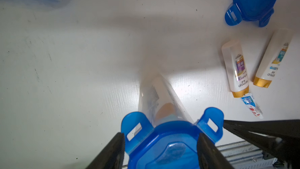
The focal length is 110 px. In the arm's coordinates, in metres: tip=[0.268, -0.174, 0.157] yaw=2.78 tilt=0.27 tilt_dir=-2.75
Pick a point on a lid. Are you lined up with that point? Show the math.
Lid: pixel (167, 145)
Where the gripper would land: (161, 138)
Gap right in the picture ≈ 0.006 m
Gap up in the picture ≈ -0.007 m
Picture right, in the arm's axes = (cos(yaw), sin(yaw)) = (cos(2.78), sin(2.78)) = (-0.935, 0.354)
Picture up, in the arm's axes = (-sin(yaw), cos(yaw)) = (-0.354, -0.935)
Move = gap right × picture right + gap up × picture up = 0.006 × (-0.935, 0.354) + (-0.007) × (-0.354, -0.935) = (-0.003, 0.009) m
Target = tip + move = (0.268, -0.174) + (-0.003, 0.009) = (0.265, -0.165) m
Distance to move = √((-0.003)² + 0.009²) = 0.009 m
Lined up (within 0.02 m)? 0.009 < 0.02, so yes
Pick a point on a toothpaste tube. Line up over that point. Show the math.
Toothpaste tube: pixel (251, 107)
Where the gripper would land: (161, 138)
Gap right in the picture ≈ 0.253 m
Gap up in the picture ≈ -0.076 m, ignoring height (the point only appears above the landing spot because of the viewpoint)
Picture right, in the arm's axes = (cos(yaw), sin(yaw)) = (cos(2.78), sin(2.78)) = (-0.935, 0.354)
Picture up, in the arm's axes = (-sin(yaw), cos(yaw)) = (-0.354, -0.935)
Move = gap right × picture right + gap up × picture up = 0.253 × (-0.935, 0.354) + (-0.076) × (-0.354, -0.935) = (-0.210, 0.161) m
Target = tip + move = (0.268, -0.174) + (-0.210, 0.161) = (0.058, -0.013) m
Distance to move = √((-0.210)² + 0.161²) = 0.265 m
Lined up to begin with (within 0.02 m)? 0.265 ≥ 0.02, so no
